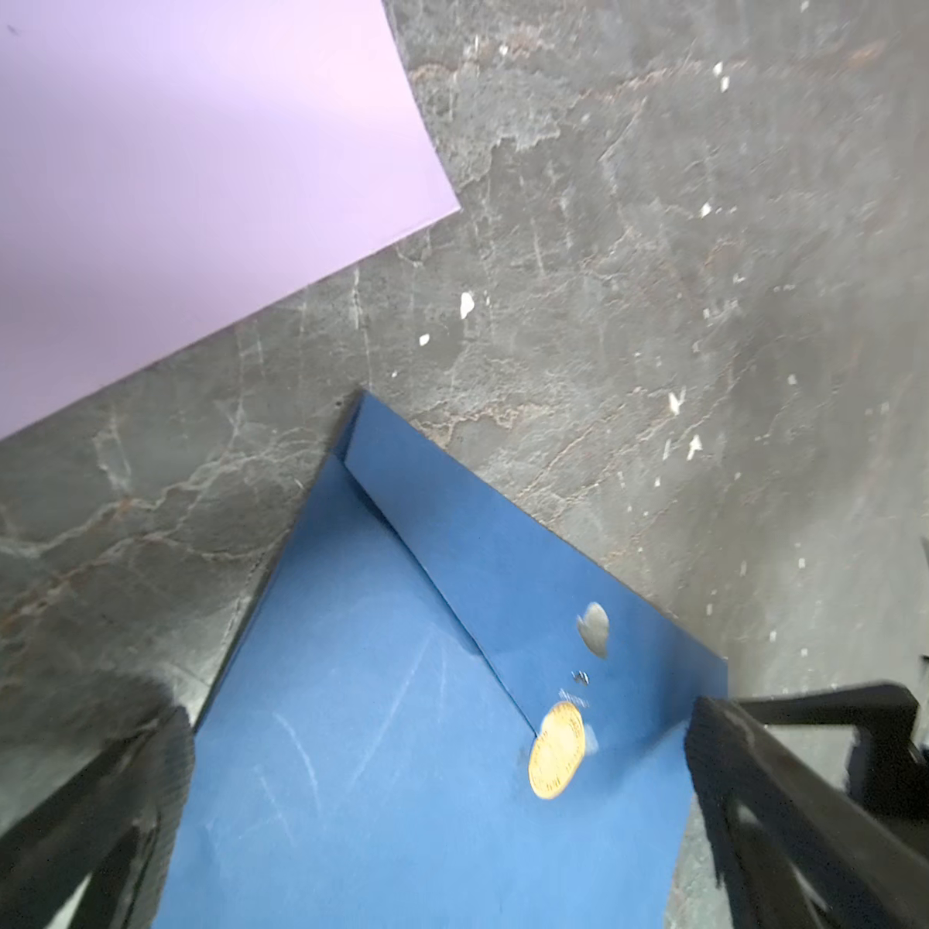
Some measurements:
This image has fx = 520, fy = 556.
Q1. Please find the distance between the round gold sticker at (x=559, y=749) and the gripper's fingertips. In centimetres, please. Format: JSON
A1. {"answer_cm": 9.0}

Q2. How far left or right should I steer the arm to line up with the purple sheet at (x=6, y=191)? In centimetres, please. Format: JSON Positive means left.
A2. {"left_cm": 6.4}

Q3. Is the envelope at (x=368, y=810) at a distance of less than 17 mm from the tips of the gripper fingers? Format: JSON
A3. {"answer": false}

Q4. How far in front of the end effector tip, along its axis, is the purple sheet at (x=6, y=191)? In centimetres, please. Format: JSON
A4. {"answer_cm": 2.2}

